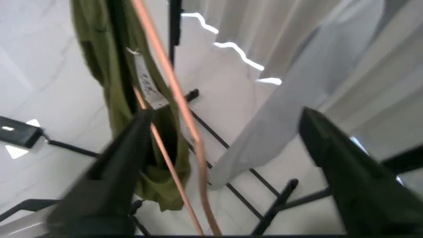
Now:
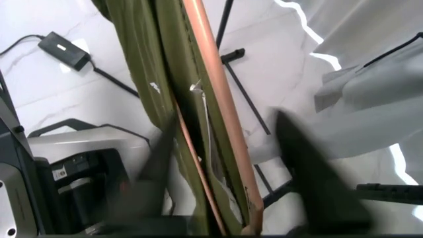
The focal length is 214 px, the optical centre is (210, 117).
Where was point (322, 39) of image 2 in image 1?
[263, 67]
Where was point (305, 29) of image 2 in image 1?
[245, 61]
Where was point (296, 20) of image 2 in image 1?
[236, 56]
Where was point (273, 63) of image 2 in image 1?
[227, 95]
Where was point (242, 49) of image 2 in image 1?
[196, 90]
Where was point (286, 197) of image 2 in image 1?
[277, 219]
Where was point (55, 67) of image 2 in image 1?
[2, 151]
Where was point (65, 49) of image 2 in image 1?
[13, 129]
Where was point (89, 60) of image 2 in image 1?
[41, 134]
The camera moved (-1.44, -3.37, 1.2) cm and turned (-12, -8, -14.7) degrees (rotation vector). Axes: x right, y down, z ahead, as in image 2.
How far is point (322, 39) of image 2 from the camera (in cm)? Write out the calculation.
In image 1: (263, 67)
Lens distortion: small
Without the rotation = (263, 67) rotated by (12, 8, 14.7) degrees = (320, 35)
Shift in y = 35 - 39 = -4 px, too small to triangulate
Estimated depth ~ 123.2 cm
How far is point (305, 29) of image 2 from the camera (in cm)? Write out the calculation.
In image 1: (245, 61)
Lens distortion: small
Without the rotation = (245, 61) rotated by (12, 8, 14.7) degrees = (302, 23)
Shift in y = 23 - 29 = -6 px, too small to triangulate
Estimated depth ~ 130.8 cm
